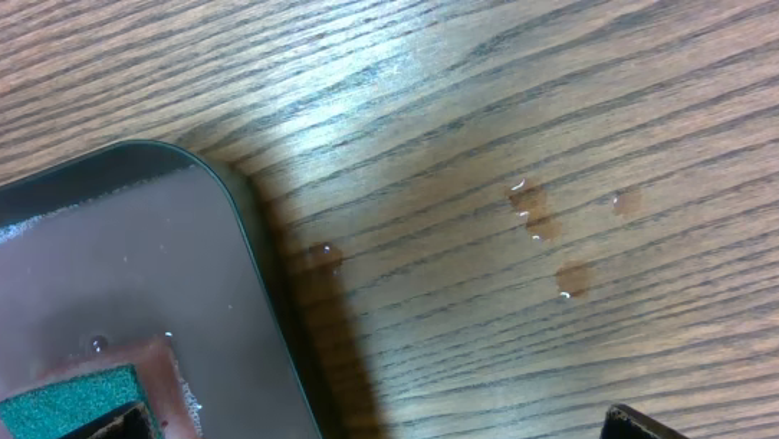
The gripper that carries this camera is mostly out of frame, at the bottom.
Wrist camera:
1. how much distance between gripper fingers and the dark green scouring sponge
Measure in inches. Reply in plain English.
The dark green scouring sponge sits 5.7 inches from the gripper's fingertips.
